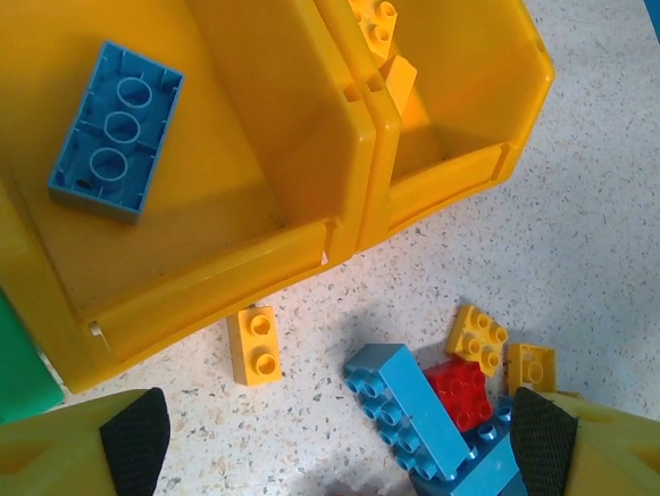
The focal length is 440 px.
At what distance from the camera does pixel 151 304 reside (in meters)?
0.146

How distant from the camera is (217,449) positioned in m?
0.187

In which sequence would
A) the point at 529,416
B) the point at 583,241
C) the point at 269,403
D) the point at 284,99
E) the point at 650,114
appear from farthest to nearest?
1. the point at 650,114
2. the point at 583,241
3. the point at 269,403
4. the point at 284,99
5. the point at 529,416

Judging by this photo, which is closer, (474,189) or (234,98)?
(234,98)

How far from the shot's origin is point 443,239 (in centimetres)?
26.8

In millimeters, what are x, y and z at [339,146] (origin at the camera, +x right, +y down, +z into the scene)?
(3, -37, 163)

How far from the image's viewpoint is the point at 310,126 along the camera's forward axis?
0.563ft

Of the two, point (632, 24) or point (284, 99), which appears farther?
point (632, 24)

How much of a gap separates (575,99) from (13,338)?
40.6cm

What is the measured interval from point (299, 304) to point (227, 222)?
0.052 metres

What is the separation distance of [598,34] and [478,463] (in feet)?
1.292

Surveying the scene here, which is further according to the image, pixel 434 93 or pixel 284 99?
pixel 434 93

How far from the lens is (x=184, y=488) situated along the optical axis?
17.9cm

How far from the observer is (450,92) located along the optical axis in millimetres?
258

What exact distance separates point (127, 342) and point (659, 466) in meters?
0.141

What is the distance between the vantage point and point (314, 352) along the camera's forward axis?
216 mm

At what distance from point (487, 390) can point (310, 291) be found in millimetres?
128

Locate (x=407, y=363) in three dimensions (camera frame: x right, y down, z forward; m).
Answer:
(0.035, 0.053, 0.202)

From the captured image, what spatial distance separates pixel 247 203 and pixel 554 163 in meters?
0.247

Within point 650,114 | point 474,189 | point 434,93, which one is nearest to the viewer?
point 474,189

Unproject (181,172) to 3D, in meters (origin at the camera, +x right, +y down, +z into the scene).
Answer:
(-0.067, -0.034, 0.200)

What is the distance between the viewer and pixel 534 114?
22.9 cm

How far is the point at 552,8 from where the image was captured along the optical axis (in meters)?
0.372
